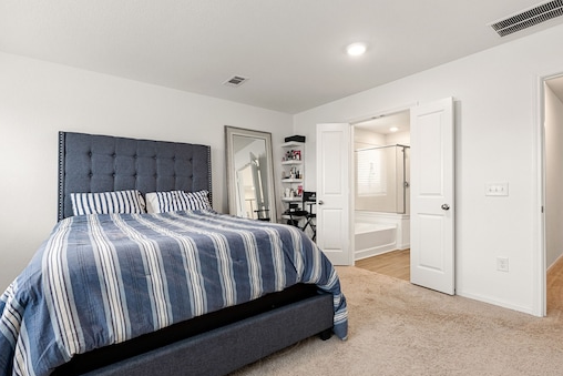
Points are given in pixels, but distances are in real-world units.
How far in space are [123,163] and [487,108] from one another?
3863 mm

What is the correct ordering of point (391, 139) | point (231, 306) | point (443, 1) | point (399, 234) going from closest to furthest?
point (231, 306), point (443, 1), point (399, 234), point (391, 139)

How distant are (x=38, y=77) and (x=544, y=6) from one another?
14.8 feet

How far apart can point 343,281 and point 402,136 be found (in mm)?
4192

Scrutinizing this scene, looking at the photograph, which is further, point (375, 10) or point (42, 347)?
point (375, 10)

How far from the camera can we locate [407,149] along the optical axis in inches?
234

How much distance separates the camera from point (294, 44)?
107 inches

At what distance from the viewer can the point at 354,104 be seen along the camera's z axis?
163 inches

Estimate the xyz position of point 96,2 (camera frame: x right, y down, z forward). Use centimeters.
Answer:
(-133, -133, 209)

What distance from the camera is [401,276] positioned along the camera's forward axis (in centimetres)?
357

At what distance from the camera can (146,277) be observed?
138 cm

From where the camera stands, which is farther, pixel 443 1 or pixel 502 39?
pixel 502 39

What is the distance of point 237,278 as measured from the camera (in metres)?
1.66

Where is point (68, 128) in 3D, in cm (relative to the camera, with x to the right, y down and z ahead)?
(-232, -65, 313)

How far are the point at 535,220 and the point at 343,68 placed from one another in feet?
7.66

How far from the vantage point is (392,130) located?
619 centimetres

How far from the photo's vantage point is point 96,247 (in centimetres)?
139

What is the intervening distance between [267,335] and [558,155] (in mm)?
4799

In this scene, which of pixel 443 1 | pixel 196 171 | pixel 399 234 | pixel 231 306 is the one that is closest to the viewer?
pixel 231 306

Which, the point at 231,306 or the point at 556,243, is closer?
the point at 231,306

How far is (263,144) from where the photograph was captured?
4.71 metres

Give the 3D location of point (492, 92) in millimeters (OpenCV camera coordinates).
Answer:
(2011, -905, 2769)

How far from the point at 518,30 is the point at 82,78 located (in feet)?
14.0
